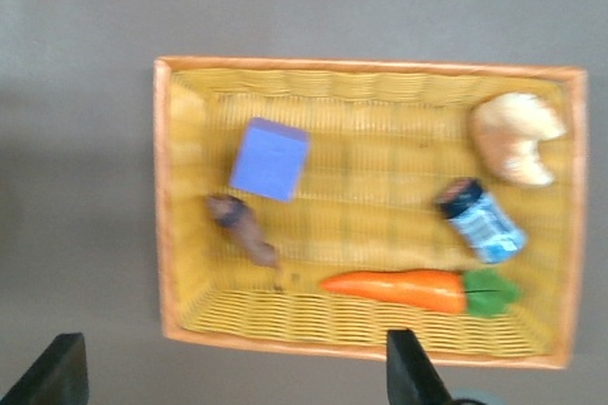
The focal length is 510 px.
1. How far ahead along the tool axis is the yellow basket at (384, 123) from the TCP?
37.1 centimeters
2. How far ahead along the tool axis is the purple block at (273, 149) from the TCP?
32.1 centimeters
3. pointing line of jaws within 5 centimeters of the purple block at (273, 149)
yes
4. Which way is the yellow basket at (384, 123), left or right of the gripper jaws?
right
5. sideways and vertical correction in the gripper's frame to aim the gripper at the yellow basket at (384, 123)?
13.0 centimeters to the right and 4.7 centimeters up
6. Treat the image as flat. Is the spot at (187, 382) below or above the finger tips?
below
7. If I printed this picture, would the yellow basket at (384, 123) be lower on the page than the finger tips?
no
